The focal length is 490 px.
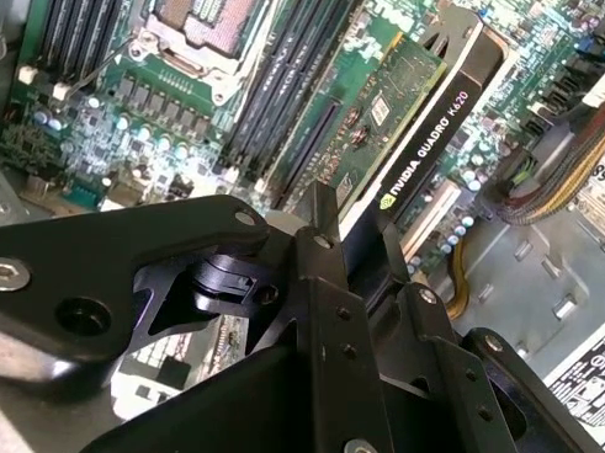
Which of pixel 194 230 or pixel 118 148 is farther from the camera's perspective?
pixel 118 148

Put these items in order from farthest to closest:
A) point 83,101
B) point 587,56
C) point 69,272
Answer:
1. point 83,101
2. point 587,56
3. point 69,272

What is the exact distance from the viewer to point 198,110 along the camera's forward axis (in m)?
0.327

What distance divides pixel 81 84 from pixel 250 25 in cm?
11.2

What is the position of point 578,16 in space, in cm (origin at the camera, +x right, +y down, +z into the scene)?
(17.0, -13.0, 29.5)

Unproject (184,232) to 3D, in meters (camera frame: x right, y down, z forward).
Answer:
(-0.023, 0.001, 0.095)

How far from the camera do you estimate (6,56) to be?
0.307 meters

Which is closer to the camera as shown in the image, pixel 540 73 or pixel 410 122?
pixel 410 122

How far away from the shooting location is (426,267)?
37.9cm

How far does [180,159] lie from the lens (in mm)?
343

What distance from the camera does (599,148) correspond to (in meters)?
0.254

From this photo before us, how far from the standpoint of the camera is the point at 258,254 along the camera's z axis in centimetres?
11.0

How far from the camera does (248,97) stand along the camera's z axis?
322mm

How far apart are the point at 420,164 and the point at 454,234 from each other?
0.241 m

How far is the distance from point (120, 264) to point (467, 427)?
0.061m

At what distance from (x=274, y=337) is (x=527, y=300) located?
0.230m

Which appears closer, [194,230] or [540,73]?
[194,230]

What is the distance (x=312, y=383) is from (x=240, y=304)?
42 millimetres

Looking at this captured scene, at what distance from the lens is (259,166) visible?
342 millimetres

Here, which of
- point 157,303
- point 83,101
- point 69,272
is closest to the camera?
point 69,272

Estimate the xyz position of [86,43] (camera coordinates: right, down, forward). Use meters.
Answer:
(-0.131, -0.112, 0.306)

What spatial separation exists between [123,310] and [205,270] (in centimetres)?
3.3

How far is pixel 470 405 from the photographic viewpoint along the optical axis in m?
0.080
